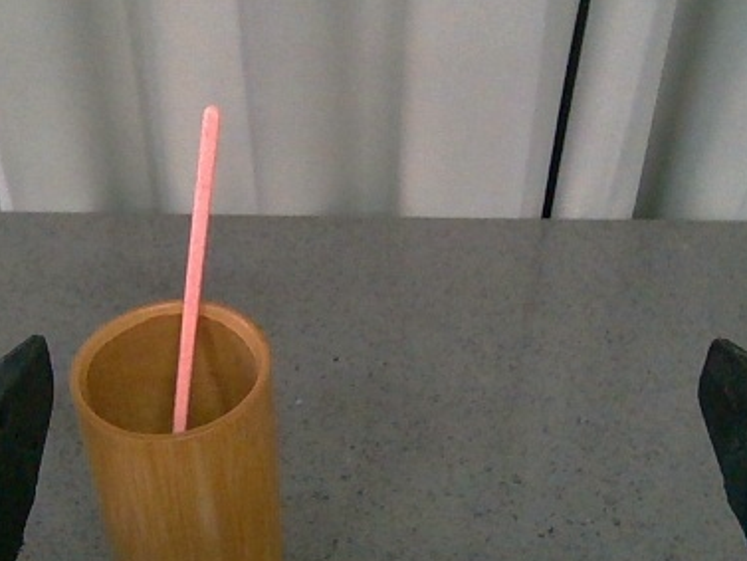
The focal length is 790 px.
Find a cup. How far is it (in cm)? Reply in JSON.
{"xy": [187, 500], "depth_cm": 29.9}
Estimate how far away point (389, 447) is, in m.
0.446
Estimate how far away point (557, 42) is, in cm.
58.5
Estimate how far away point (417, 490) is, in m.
0.420
